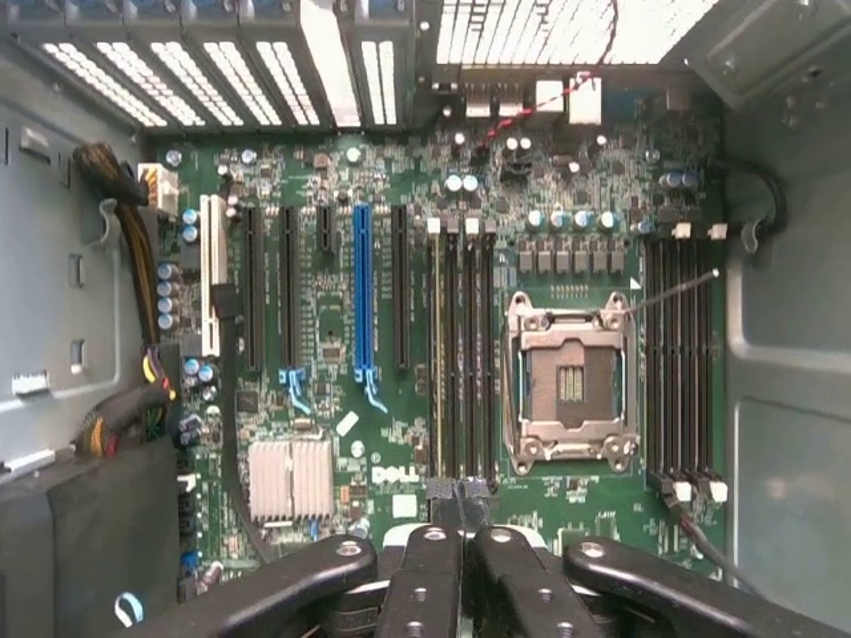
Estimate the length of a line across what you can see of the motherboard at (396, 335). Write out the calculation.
True span ≈ 31.8 cm
Edge pixels: (164, 337), (723, 333)
Apparent span = √((723 - 164)² + (337 - 333)²) = 559 px
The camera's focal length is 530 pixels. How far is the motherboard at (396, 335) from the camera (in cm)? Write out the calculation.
Distance = focal length · true span / apparent span = 530 · 31.8 / 559 = 30.2 cm
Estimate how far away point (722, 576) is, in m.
0.304
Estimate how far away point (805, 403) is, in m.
0.244
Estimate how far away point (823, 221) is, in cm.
23.6
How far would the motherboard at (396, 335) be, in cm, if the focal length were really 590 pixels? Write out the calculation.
Distance = focal length · true span / apparent span = 590 · 31.8 / 559 = 33.6 cm
